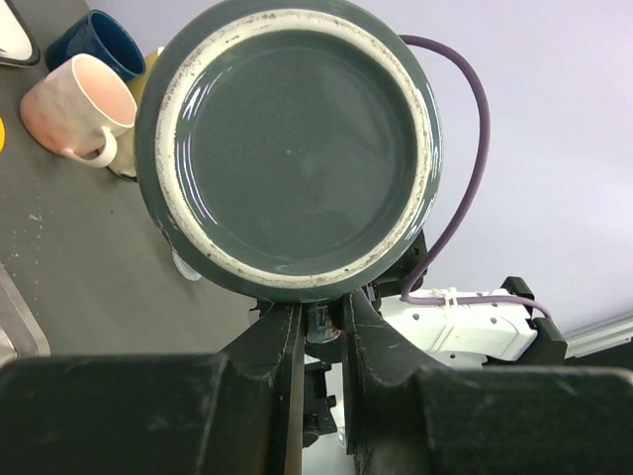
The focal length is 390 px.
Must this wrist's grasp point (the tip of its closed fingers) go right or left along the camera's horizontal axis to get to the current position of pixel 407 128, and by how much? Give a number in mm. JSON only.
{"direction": "right", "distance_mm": 22}

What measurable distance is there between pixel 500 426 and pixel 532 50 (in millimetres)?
740

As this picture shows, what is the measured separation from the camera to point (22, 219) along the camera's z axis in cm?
37.0

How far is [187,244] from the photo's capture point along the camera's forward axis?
0.322 ft

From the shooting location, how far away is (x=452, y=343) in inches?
15.54

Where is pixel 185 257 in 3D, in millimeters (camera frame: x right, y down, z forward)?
(-36, 5, 101)

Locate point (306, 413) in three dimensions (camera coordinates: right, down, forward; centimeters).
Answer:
(-1.8, 20.6, 45.2)

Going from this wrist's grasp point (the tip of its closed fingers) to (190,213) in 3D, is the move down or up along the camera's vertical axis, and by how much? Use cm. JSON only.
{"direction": "up", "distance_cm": 2.5}

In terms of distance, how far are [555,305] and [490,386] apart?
0.84 metres

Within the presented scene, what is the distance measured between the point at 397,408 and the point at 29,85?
0.57 meters

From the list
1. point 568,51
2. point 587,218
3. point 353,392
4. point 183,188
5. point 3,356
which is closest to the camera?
point 353,392

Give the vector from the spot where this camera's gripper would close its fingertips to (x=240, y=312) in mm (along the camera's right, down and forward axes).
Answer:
(-143, 111, 527)

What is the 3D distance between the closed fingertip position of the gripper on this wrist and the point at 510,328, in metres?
0.31

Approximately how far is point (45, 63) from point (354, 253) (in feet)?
1.89

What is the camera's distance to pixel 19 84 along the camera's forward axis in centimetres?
43.7

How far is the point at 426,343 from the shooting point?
0.39 m

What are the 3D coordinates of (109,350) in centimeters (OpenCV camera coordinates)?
(-22.1, 11.7, 39.8)

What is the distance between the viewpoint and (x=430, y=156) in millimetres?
105

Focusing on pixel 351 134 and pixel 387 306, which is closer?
pixel 351 134

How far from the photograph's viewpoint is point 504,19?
0.61 metres

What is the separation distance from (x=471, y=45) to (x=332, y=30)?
2.109 ft

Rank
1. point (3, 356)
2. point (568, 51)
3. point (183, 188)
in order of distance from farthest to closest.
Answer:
point (568, 51) → point (3, 356) → point (183, 188)

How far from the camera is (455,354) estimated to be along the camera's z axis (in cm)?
41.0

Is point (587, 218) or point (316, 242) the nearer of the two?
point (316, 242)

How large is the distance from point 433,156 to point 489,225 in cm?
66.9

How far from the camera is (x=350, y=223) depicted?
0.10 m

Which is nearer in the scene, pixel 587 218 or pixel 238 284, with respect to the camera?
pixel 238 284
